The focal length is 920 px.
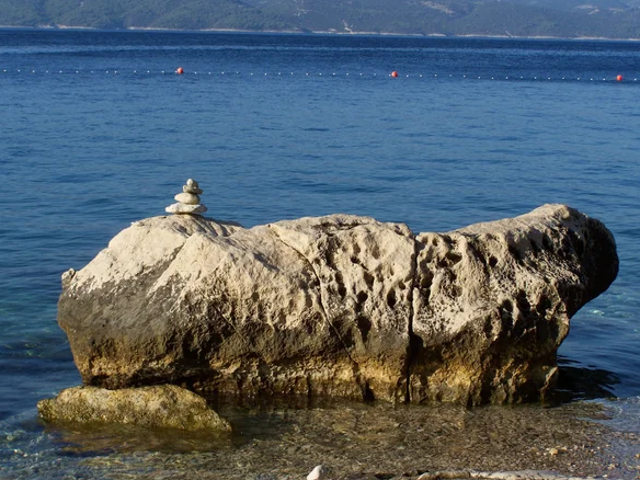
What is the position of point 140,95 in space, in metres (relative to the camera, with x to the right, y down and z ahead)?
(-8.55, -6.87, 44.08)

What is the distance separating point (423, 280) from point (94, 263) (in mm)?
3366

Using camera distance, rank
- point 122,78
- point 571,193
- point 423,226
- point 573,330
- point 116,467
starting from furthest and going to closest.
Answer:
point 122,78 → point 571,193 → point 423,226 → point 573,330 → point 116,467

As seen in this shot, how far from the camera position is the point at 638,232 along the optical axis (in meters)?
18.5

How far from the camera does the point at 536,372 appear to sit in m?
9.52

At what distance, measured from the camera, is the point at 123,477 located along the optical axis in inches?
308

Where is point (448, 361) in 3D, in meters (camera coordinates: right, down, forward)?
(1.28, 1.21, 9.22)

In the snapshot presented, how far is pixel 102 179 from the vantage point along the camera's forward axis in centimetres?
2288

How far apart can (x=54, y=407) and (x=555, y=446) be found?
4.85 meters

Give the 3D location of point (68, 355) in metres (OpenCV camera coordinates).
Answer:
(-3.05, 1.40, 11.19)

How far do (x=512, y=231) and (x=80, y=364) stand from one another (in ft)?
15.1

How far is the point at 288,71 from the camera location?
66608 mm

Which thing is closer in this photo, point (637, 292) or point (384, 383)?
point (384, 383)

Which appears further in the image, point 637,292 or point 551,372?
point 637,292

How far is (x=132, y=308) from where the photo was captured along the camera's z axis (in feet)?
29.8

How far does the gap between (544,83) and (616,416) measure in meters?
53.2

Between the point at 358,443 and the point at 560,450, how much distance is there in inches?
70.8

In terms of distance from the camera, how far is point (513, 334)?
9136 mm

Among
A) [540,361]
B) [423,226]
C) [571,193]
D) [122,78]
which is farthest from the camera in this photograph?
[122,78]

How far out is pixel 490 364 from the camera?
30.4 feet

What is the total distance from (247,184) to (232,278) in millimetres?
13622

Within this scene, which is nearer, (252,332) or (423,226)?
(252,332)

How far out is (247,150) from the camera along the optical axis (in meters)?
27.7
